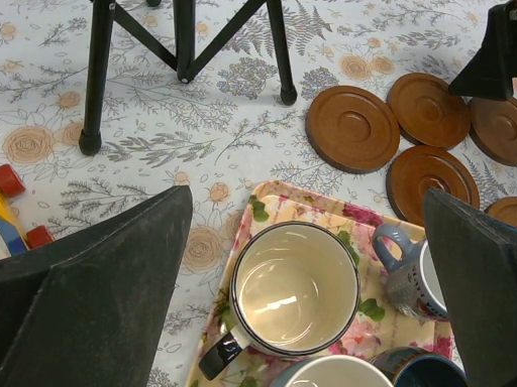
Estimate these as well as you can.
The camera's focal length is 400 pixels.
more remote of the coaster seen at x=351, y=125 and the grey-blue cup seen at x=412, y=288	the coaster
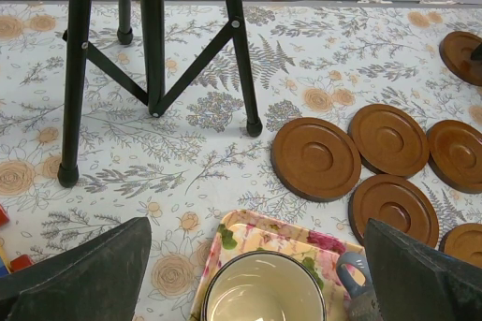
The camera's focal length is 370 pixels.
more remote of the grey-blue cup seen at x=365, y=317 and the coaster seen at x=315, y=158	the coaster
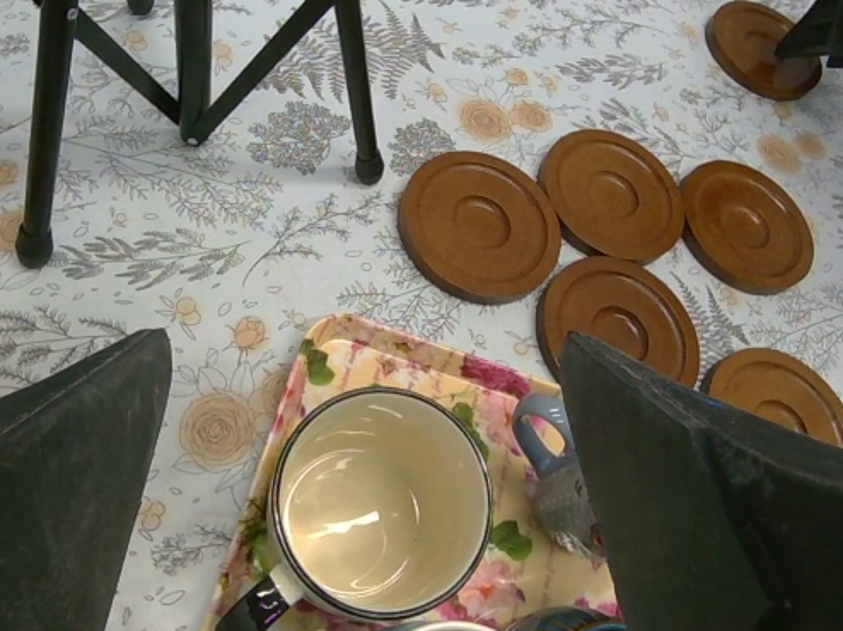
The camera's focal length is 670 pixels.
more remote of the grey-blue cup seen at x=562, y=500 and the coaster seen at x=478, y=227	the coaster
